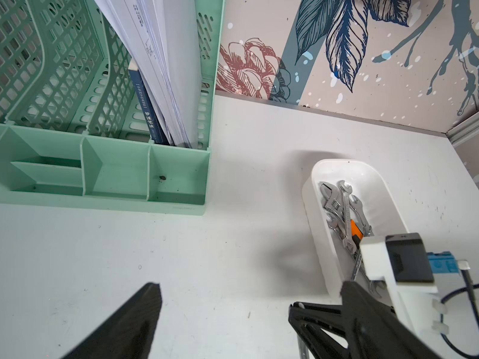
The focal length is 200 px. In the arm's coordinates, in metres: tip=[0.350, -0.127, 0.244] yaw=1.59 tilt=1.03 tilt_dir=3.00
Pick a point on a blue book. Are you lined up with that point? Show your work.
Blue book: at (156, 132)
Going straight down, the gripper lands at: (209, 300)
Gap right in the image ≈ -0.099 m
Gap up in the image ≈ 0.187 m
Image right, in the arm's axes = (cos(yaw), sin(yaw)) = (cos(1.59), sin(1.59)) = (-0.019, 1.000)
Image up, in the arm's axes = (-sin(yaw), cos(yaw)) = (-1.000, -0.019)
Move = gap right × image right + gap up × image up = -0.099 × (-0.019, 1.000) + 0.187 × (-1.000, -0.019) = (-0.185, -0.103) m
New position = tip + move = (0.350, -0.127) + (-0.185, -0.103) = (0.165, -0.230) m
Distance to move = √((-0.185)² + (-0.103)²) = 0.212 m
Lined up (within 0.02 m)? 0.212 ≥ 0.02, so no
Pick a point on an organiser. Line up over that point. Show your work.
Organiser: at (62, 147)
Going straight down, the gripper lands at: (209, 300)
Gap right in the image ≈ -0.225 m
Gap up in the image ≈ 0.172 m
Image right, in the arm's axes = (cos(yaw), sin(yaw)) = (cos(1.59), sin(1.59)) = (-0.019, 1.000)
Image up, in the arm's axes = (-sin(yaw), cos(yaw)) = (-1.000, -0.019)
Move = gap right × image right + gap up × image up = -0.225 × (-0.019, 1.000) + 0.172 × (-1.000, -0.019) = (-0.168, -0.228) m
New position = tip + move = (0.350, -0.127) + (-0.168, -0.228) = (0.182, -0.355) m
Distance to move = √((-0.168)² + (-0.228)²) = 0.283 m
Lined up already (within 0.02 m)? 0.283 ≥ 0.02, so no
